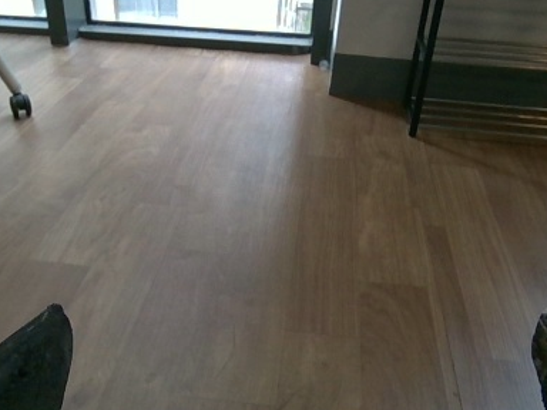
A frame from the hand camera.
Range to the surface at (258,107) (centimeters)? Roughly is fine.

140 cm

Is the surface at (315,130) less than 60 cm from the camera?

no

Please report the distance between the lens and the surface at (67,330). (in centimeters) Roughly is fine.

10 cm

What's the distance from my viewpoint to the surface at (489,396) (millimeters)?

697 mm

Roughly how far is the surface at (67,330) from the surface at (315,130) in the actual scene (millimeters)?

1226 mm

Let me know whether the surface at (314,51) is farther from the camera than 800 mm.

yes

